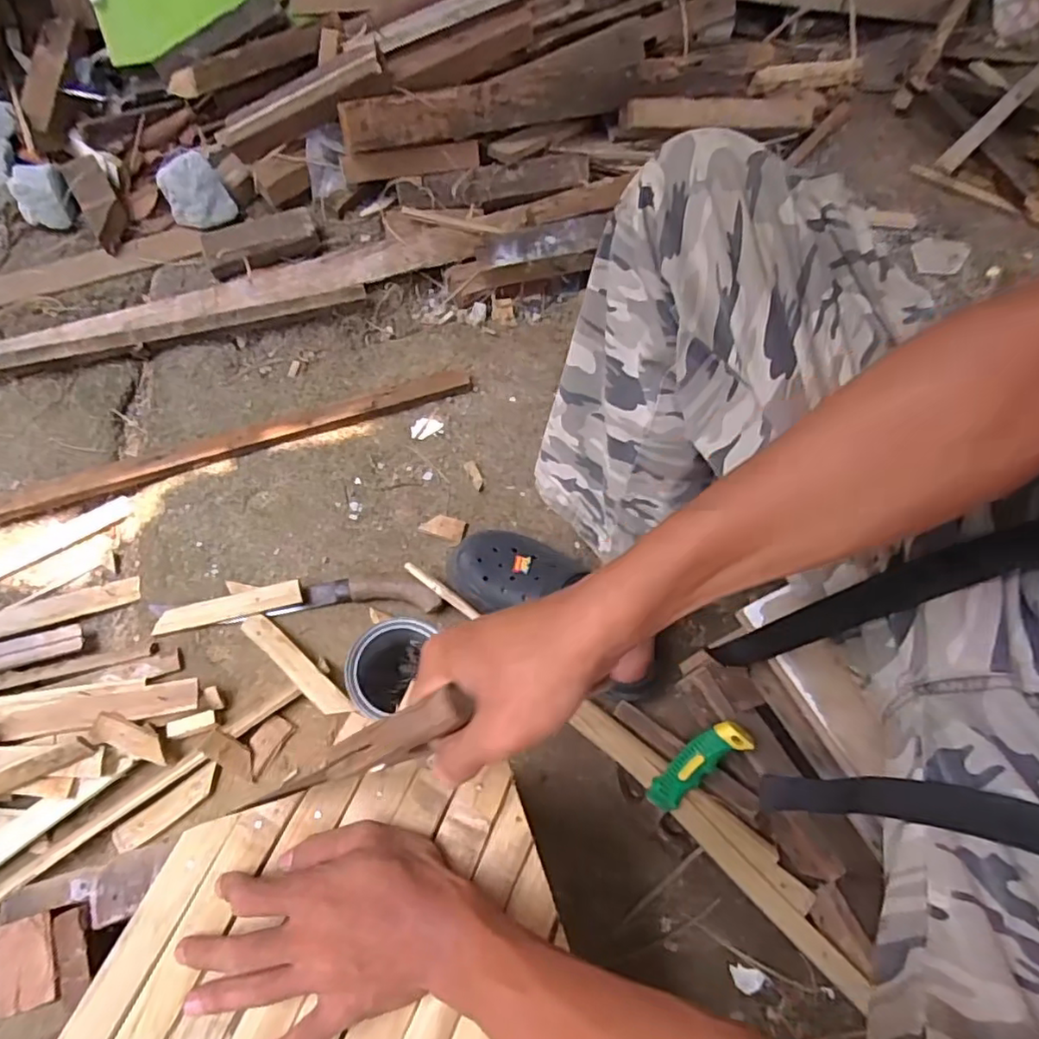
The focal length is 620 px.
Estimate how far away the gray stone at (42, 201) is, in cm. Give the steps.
Opposite edges: (43, 162), (43, 230)
Actual size ≈ 10.8 cm
Size in pixels = 230 − 162 = 68 px
Distance from the camera = focal length × actual size ÷ size in pixels = 620 × 10.8 ÷ 68 = 98.5 cm
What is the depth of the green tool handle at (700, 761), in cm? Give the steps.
Opposite edges: (648, 801), (743, 729)
Actual size ≈ 12.2 cm
Size in pixels = √((743 − 648)² + (801 − 729)²) = 119 px
Distance from the camera = focal length × actual size ÷ size in pixels = 620 × 12.2 ÷ 119 = 63.6 cm
